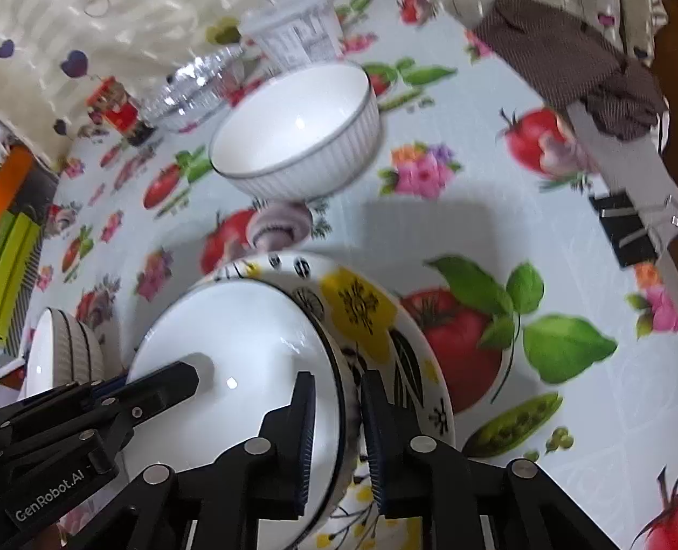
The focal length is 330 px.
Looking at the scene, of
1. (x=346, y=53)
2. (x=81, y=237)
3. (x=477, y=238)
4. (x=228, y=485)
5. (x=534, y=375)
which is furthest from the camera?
(x=81, y=237)

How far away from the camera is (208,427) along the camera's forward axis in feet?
0.47

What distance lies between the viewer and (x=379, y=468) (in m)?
0.07

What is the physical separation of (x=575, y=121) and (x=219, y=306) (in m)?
0.57

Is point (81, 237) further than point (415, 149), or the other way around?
point (81, 237)

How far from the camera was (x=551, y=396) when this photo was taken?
0.409 ft

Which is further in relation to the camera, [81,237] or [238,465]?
[81,237]

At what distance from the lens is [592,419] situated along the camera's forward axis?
0.362ft

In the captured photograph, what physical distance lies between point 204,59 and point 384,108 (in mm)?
371

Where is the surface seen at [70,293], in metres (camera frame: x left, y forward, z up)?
(0.380, 0.357, -0.019)

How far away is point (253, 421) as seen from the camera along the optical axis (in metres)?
0.15

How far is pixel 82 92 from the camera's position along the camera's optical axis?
455 mm

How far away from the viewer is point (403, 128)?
0.773 ft

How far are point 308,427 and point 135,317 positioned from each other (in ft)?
0.83

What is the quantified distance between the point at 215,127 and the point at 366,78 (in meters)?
0.26

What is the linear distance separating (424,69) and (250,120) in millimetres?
170

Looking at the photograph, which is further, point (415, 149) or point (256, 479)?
point (415, 149)

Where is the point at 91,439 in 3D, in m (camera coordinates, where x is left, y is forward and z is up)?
(0.085, 0.079, -0.055)

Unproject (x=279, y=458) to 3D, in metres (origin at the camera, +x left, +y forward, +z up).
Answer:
(0.014, 0.072, -0.045)

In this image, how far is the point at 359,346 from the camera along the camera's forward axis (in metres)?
0.14

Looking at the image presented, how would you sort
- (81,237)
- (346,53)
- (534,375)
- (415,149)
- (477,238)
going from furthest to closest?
(81,237) > (346,53) > (415,149) > (477,238) > (534,375)

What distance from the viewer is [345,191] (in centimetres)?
22.7
